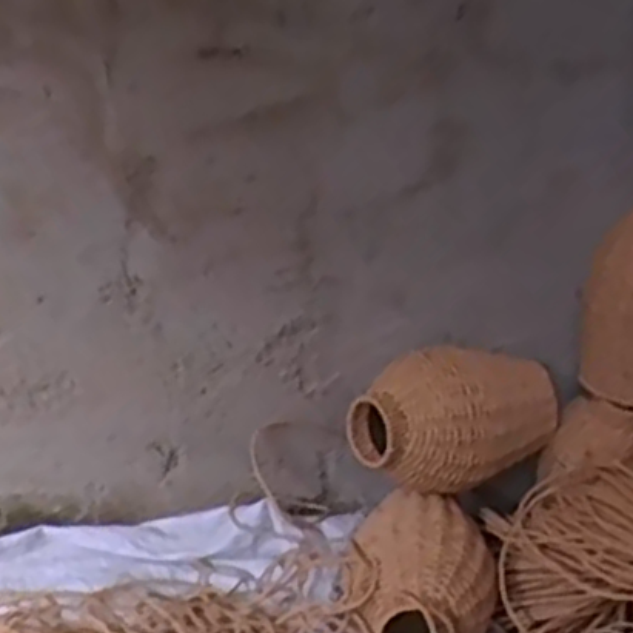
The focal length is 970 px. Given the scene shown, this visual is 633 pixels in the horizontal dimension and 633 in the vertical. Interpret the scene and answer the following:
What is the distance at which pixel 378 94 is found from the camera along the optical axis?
3.656ft

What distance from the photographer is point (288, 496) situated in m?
1.40

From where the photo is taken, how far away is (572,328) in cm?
136.5

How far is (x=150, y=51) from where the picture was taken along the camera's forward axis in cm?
99.4

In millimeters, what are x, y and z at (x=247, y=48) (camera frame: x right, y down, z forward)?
(-71, -274, 1027)

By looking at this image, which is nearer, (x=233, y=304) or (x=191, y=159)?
(x=191, y=159)

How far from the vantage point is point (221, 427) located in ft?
4.20

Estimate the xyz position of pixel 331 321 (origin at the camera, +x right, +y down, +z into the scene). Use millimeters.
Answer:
(20, 6, 1251)

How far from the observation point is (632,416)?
1276 millimetres

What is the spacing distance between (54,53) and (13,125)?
0.09 metres

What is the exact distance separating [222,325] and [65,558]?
38.5 cm

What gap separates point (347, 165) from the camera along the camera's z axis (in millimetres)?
1152

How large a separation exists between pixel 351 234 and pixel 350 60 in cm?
21.8

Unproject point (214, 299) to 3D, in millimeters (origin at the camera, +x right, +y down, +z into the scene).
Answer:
(-123, -20, 1187)

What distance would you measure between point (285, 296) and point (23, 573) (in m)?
0.50

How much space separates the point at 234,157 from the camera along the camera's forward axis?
3.541 feet

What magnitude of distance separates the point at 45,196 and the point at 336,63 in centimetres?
34.3

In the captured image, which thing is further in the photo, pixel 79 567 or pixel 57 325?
pixel 79 567

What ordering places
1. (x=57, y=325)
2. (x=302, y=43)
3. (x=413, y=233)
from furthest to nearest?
1. (x=413, y=233)
2. (x=57, y=325)
3. (x=302, y=43)

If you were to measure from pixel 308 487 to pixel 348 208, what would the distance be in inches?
17.44

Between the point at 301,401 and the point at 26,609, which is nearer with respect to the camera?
the point at 26,609

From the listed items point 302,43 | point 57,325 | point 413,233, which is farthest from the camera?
point 413,233

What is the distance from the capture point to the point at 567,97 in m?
1.21
